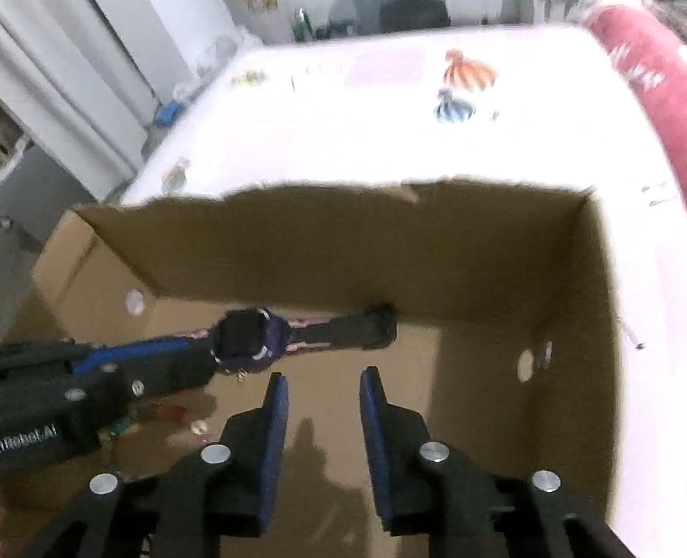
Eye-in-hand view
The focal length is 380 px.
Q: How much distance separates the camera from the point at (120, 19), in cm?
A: 110.9 centimeters
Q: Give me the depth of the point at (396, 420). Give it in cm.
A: 9.1 centimeters
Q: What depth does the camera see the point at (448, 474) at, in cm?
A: 6.7 centimeters
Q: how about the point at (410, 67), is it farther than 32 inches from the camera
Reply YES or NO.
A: NO
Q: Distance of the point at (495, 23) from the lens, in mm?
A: 1378 millimeters
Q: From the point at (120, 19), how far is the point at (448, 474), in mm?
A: 1837 millimeters
